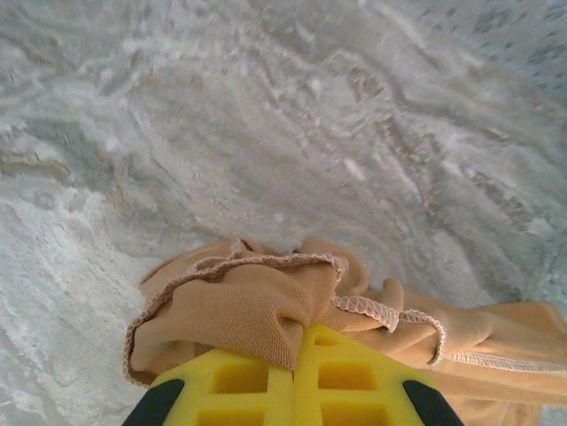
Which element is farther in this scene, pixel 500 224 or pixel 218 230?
pixel 500 224

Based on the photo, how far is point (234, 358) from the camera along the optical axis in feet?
0.235

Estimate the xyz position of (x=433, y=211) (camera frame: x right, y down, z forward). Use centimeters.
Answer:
(18.7, -0.2, 44.5)

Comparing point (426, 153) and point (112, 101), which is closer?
point (112, 101)

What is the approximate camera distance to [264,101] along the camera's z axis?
39.0cm

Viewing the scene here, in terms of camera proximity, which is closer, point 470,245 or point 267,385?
point 267,385

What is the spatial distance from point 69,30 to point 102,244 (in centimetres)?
21.0

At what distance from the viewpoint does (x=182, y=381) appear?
63 mm

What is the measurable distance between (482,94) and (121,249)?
1.751 feet

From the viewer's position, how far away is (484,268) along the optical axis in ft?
1.500

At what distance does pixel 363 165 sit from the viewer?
1.379 feet

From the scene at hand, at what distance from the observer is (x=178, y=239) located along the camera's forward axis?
0.331m

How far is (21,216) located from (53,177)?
0.135 feet

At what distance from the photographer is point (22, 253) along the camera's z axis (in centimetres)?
28.6

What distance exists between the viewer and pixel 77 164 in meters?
0.312

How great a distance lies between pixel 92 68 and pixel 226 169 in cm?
15.9

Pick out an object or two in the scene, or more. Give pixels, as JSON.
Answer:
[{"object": "t-shirt", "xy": [230, 310]}]

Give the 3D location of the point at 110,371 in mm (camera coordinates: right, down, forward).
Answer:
(-151, 134, 292)
